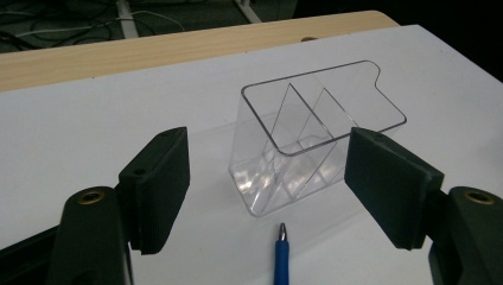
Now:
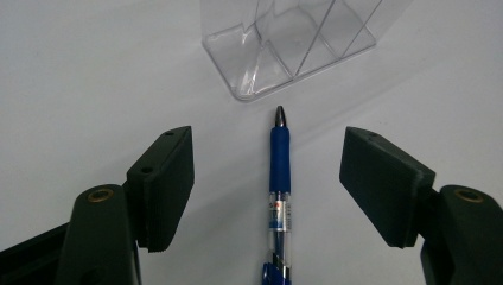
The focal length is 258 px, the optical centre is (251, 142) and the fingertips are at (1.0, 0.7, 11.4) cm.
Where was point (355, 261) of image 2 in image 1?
out of view
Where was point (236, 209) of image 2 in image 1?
out of view
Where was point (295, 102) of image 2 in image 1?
[294, 218]
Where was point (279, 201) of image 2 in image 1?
out of view
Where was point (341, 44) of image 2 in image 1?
[330, 175]
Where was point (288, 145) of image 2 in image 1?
[288, 255]
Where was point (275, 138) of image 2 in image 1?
[278, 249]
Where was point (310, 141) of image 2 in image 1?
[304, 251]
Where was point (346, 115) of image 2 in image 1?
[332, 231]
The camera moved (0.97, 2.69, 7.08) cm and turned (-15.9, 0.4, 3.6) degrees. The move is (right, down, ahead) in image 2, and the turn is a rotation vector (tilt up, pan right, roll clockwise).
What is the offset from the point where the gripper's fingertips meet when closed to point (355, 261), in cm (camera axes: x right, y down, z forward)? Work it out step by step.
Same point in image 1: out of view, so can't triangulate
Depth by eye: about 14.1 cm
Right of the camera = (x - centre x) * depth / focal length = (355 - 251) * 14.1 / 258 = 5.7 cm
Down from the camera = (y - centre y) * depth / focal length = (261 - 142) * 14.1 / 258 = 6.5 cm
From the fingertips = (right, down, depth) - fingertips = (5.7, 6.5, 14.1) - (1.0, 0.7, 11.4) = (4.7, 5.8, 2.7) cm
Between the fingers? no
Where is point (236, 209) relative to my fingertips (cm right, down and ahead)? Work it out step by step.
Same point in image 1: out of view, so can't triangulate
Depth by eye: about 14.3 cm
Right of the camera = (x - centre x) * depth / focal length = (236 - 251) * 14.3 / 258 = -0.8 cm
Down from the camera = (y - centre y) * depth / focal length = (209 - 142) * 14.3 / 258 = 3.7 cm
From the fingertips = (right, down, depth) - fingertips = (-0.8, 3.7, 14.3) - (1.0, 0.7, 11.4) = (-1.8, 3.0, 2.9) cm
Between the fingers? no
